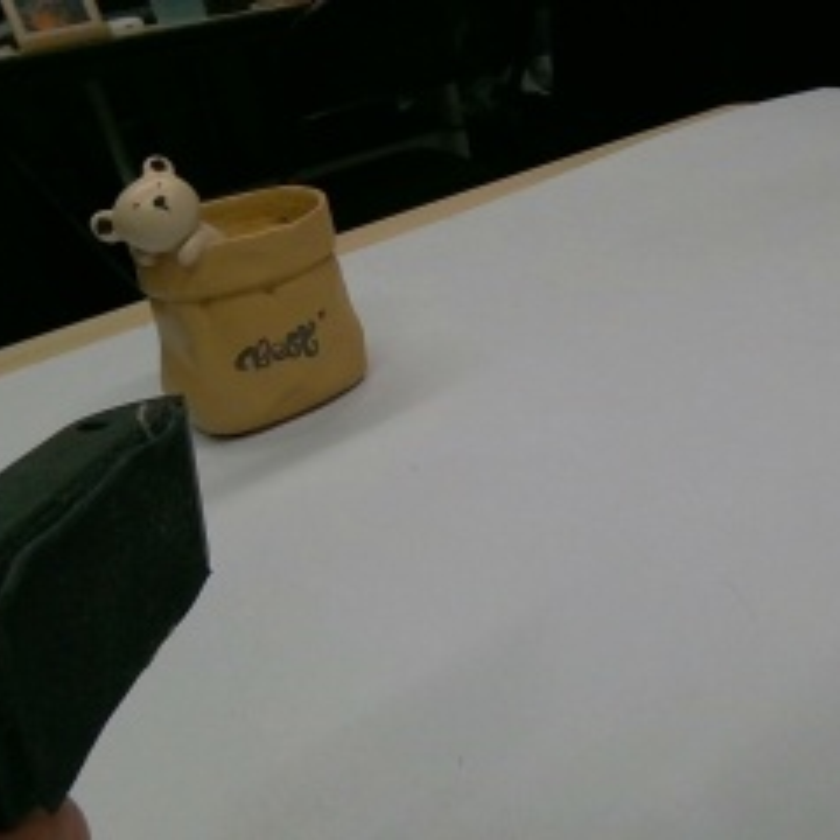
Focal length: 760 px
Query: Before I do anything, I need to know how wide the tan fabric pot is. (in m)
Result: I'd put it at 0.072 m.
Query: What's the z-distance of the tan fabric pot from the camera in m?
Result: The depth is 0.284 m.
